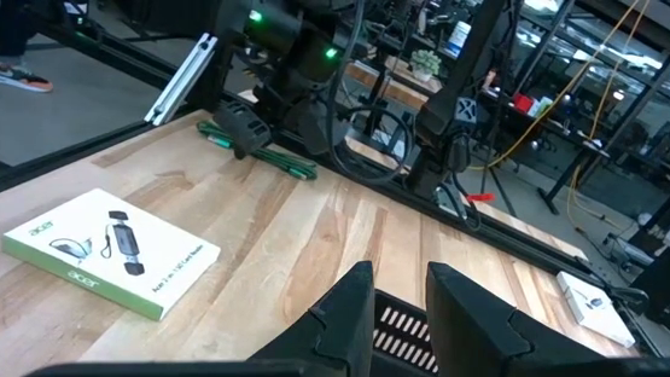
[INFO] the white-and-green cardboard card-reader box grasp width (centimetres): 11.7
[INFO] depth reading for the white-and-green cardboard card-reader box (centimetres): 28.7
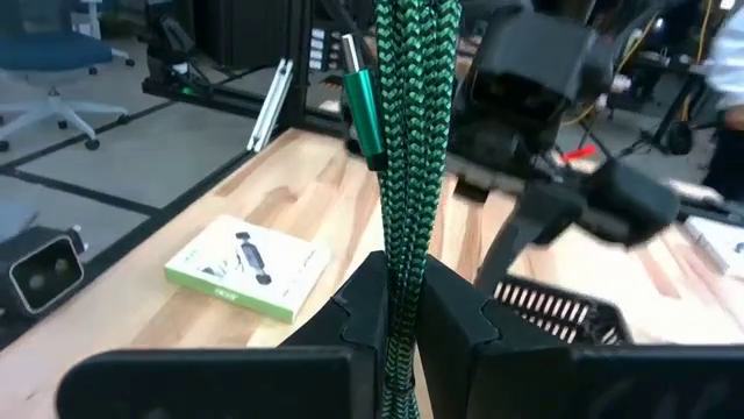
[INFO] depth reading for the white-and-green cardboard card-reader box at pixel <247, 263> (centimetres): 32.4
